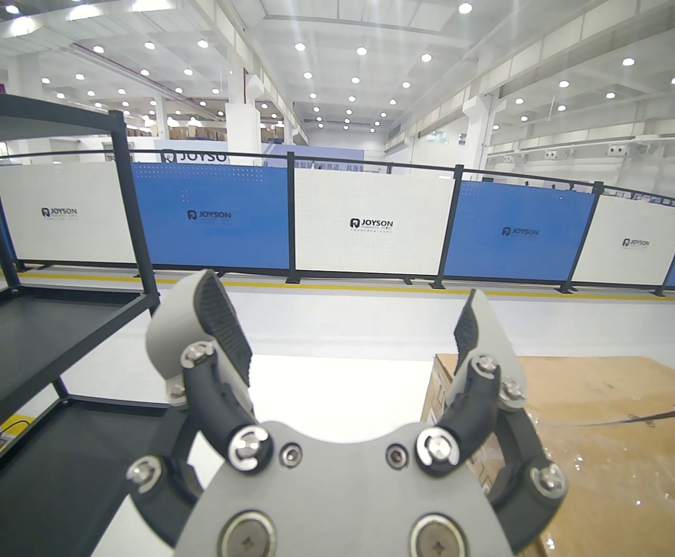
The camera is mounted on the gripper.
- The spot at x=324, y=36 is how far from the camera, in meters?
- ~4.41m
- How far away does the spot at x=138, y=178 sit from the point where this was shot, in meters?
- ~2.07m
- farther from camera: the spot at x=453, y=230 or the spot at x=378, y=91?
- the spot at x=378, y=91
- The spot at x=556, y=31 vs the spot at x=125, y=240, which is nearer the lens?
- the spot at x=125, y=240
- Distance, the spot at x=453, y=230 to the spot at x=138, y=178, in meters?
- ~2.84m
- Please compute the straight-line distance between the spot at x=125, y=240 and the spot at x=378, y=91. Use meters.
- ~6.26m
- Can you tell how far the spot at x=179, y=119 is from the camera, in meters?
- ~5.24m
